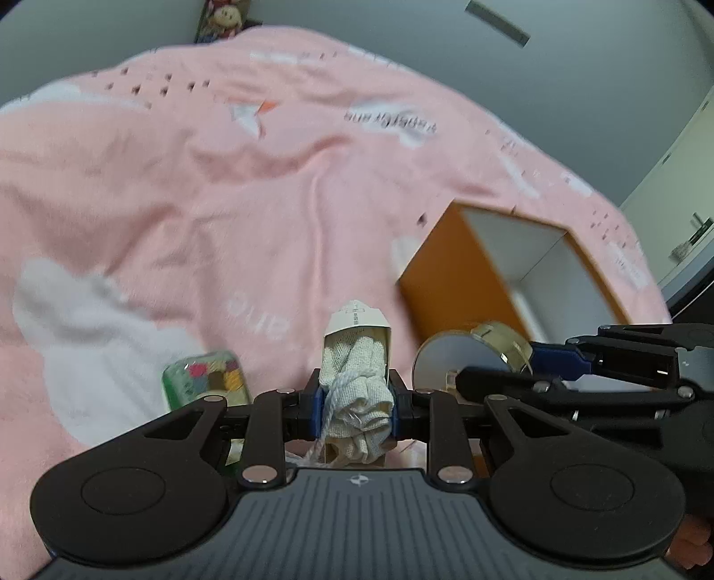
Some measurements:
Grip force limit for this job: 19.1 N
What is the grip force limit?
19.1 N
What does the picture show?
A black gripper holds an off-white fabric-like bundle above a pink printed bedspread, with an orange-brown open box, a round metallic item and a small colourful-patterned object nearby.
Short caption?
Gripper holding a whitish bundle over a bed
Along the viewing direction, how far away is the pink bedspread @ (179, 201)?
0.223 meters
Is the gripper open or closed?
It is partly open, with its jaws closed around an off-white bundle.
